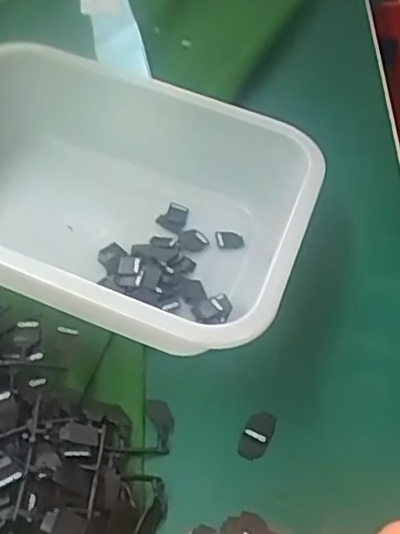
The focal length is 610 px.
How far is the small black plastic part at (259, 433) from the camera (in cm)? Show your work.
Edges: (267, 412), (246, 458)
True span ≈ 2.7 cm
Apparent span = √((267 − 246)² + (458 − 412)²) = 51 px
Depth = focal length × true span / apparent span = 610 × 2.7 / 51 = 32.3 cm
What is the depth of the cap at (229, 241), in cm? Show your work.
Edges: (215, 240), (244, 240)
True span ≈ 2.0 cm
Apparent span = 244 − 215 = 29 px
Depth = focal length × true span / apparent span = 610 × 2.0 / 29 = 42.1 cm
